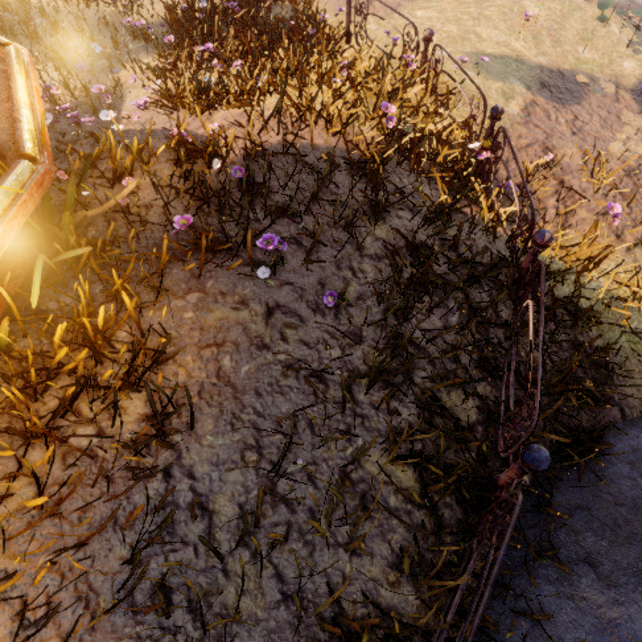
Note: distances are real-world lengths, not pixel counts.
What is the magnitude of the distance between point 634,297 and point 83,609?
540 cm

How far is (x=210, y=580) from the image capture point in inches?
102

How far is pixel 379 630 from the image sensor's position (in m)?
2.65

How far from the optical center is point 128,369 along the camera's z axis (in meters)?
3.39

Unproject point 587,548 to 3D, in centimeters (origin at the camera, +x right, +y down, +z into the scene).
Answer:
(227, 194, 343)

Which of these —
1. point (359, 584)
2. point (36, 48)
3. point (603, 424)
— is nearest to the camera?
point (359, 584)

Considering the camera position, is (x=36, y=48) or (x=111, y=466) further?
(x=36, y=48)

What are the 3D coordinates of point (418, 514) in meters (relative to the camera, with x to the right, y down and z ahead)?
(0.71, 1.41, 3.02)

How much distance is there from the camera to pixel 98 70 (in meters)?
7.59

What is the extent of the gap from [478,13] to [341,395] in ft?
28.7

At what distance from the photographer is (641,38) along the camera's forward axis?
27.3 feet

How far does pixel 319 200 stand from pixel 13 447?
325cm

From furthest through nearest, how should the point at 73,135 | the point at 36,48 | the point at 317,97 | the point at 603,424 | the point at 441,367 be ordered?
the point at 36,48
the point at 73,135
the point at 317,97
the point at 603,424
the point at 441,367

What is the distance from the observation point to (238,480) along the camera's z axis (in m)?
3.01

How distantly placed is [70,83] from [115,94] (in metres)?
1.09

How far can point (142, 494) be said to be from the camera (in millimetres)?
2929

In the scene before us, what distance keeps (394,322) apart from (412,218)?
1332mm

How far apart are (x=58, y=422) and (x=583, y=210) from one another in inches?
245

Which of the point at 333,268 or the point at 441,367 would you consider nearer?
the point at 441,367

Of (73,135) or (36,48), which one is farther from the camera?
(36,48)

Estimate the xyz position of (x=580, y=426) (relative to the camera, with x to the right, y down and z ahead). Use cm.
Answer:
(256, 104, 397)

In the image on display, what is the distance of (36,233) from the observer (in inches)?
166

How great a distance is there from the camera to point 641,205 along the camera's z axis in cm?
562
